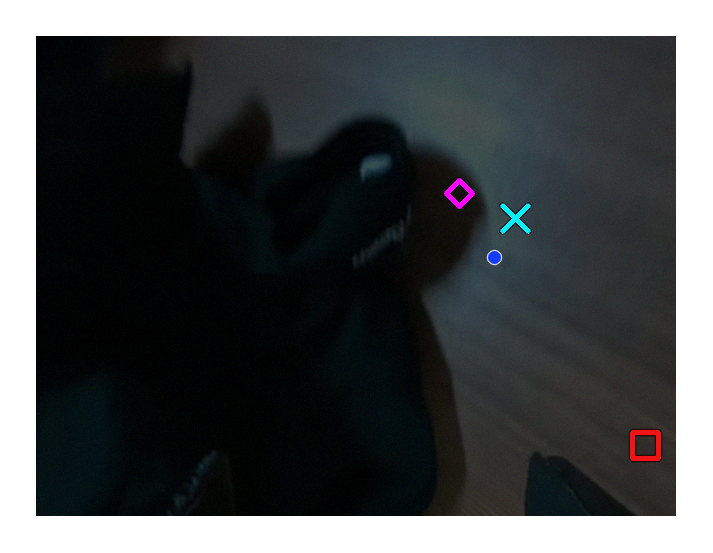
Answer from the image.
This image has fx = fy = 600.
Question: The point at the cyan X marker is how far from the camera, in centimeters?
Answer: 23.4 centimeters

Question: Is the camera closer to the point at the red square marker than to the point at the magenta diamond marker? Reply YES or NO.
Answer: YES

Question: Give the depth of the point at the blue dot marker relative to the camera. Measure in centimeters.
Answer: 23.7 centimeters

